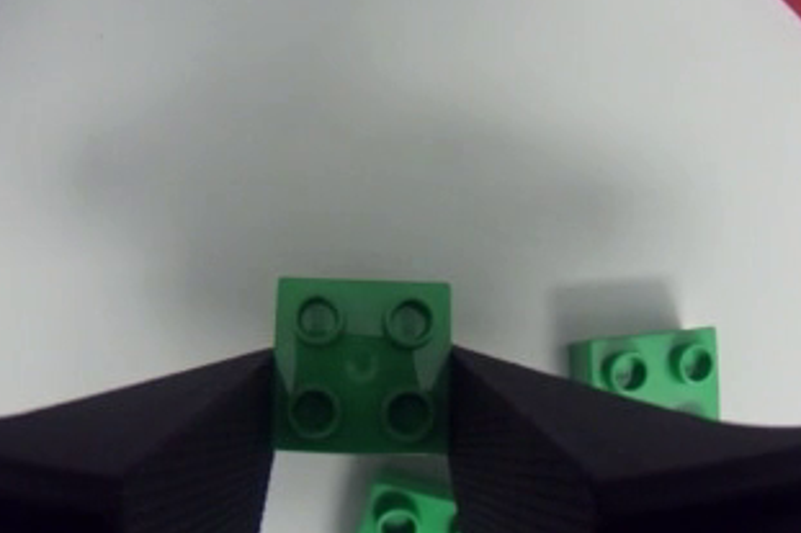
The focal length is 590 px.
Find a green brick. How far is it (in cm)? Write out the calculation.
Position in the image: (361, 356)
Opposite edges: (359, 454), (364, 279)
Size in the image = √((364 − 359)² + (454 − 279)²) = 175 px
Actual size ≈ 3.3 cm
Depth = focal length × actual size ÷ size in the image = 590 × 3.3 ÷ 175 = 11.1 cm
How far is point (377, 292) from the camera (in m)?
0.107
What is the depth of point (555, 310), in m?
0.136
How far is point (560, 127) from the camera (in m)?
0.147
